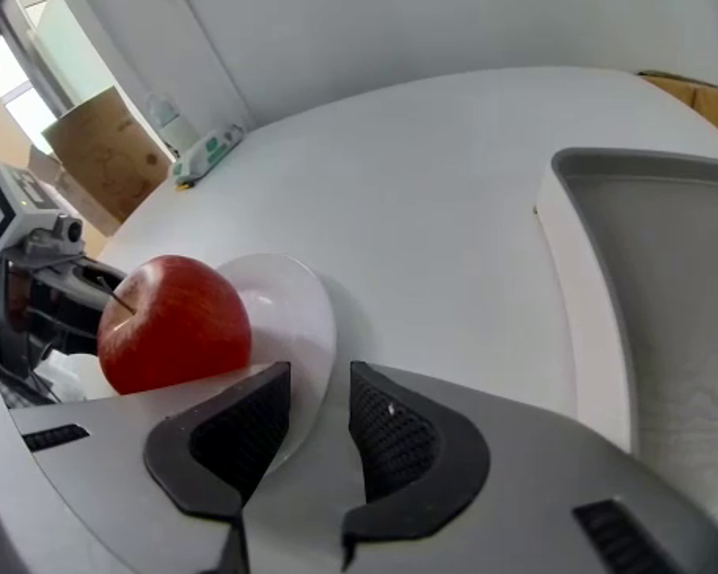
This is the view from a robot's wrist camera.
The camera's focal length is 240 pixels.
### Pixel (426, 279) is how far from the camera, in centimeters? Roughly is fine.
13 centimeters

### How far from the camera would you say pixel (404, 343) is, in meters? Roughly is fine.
0.12 meters

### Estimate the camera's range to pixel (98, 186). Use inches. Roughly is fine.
17 inches

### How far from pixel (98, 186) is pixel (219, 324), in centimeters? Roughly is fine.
87 centimeters

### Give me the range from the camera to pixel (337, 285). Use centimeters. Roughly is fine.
15 centimeters

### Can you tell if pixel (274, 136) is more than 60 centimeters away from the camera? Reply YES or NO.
NO

